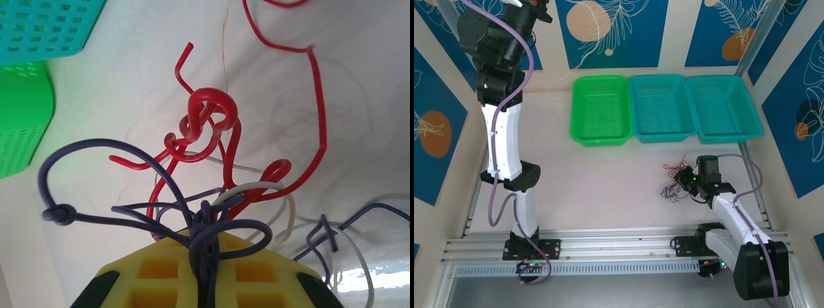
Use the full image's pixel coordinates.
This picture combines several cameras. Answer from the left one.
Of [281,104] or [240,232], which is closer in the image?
[281,104]

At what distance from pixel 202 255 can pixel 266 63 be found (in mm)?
102

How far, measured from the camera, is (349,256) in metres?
0.114

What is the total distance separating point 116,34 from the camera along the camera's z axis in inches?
7.97

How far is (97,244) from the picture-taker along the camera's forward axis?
27.7 centimetres

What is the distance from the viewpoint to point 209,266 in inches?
2.43

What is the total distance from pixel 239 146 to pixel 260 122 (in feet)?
0.061

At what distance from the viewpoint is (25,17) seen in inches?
6.71

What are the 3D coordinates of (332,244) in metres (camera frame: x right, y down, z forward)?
(0.061, 0.043, 0.118)

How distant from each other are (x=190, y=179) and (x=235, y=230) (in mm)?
45

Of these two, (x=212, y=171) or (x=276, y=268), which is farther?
(x=212, y=171)

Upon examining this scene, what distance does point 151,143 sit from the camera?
19.4cm

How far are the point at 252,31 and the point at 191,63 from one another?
0.043 metres

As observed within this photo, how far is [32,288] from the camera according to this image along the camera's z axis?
478 millimetres

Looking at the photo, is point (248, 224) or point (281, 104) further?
point (281, 104)

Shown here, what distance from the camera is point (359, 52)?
0.101m

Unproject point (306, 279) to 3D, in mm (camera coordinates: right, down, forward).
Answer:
(25, 31, 61)
